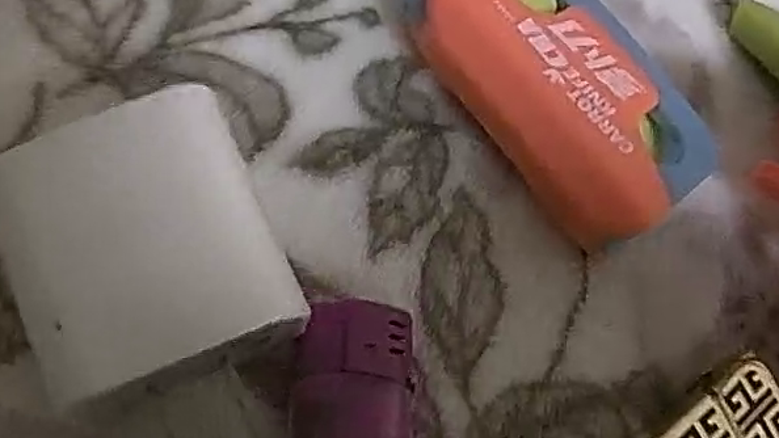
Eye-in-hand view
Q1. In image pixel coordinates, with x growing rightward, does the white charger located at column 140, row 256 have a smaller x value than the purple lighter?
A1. Yes

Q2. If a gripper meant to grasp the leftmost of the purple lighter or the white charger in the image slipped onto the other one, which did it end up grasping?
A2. The purple lighter

